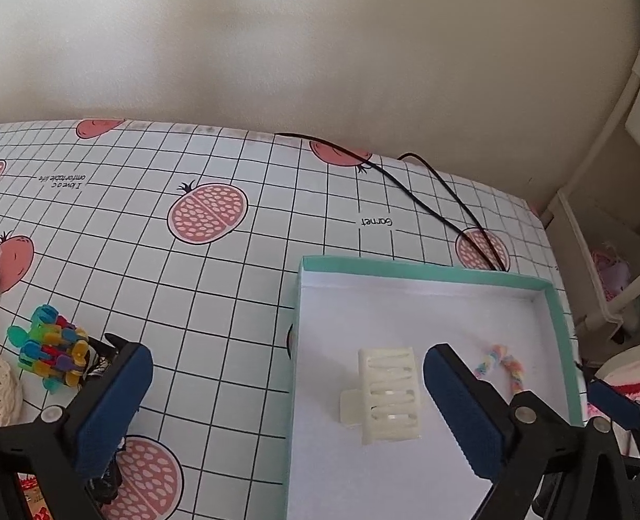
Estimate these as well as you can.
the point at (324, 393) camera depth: 18.3 centimetres
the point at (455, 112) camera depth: 34.2 centimetres
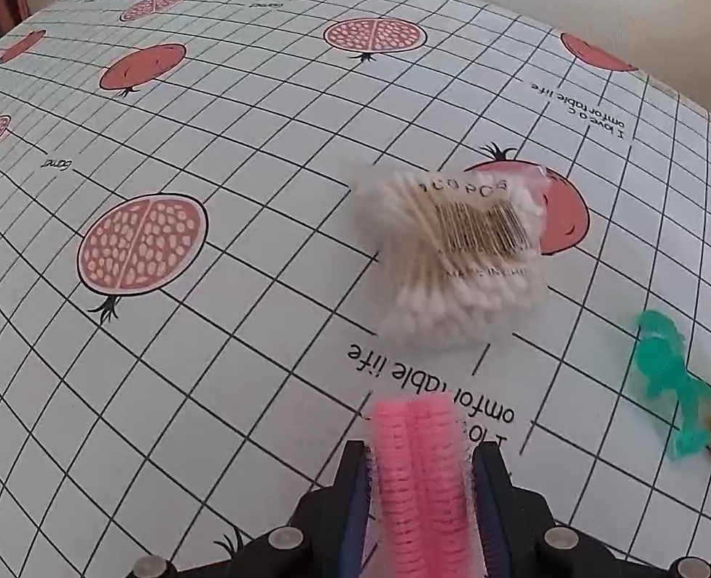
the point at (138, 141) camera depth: 23.3 centimetres
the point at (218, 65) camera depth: 26.9 centimetres
